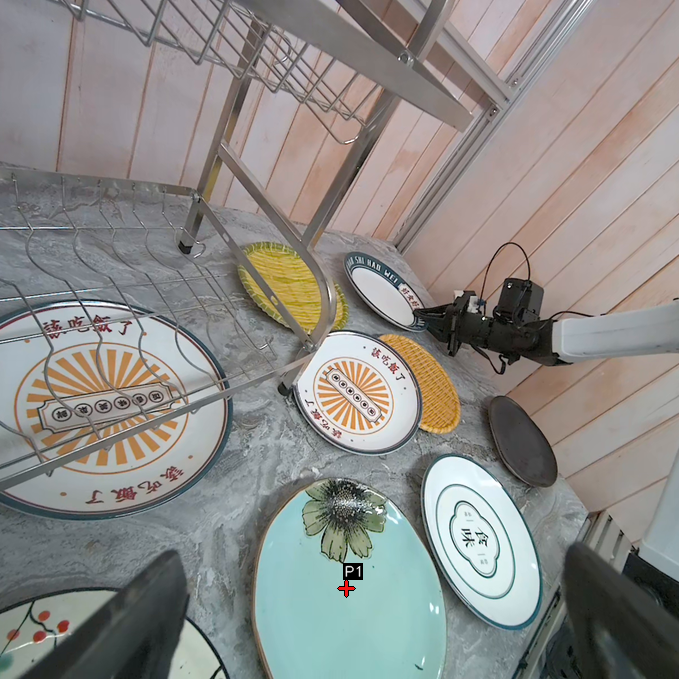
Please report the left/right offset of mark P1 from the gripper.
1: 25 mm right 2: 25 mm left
2
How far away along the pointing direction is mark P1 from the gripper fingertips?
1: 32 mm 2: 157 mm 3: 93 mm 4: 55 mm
2
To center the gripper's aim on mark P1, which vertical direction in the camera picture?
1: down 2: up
1
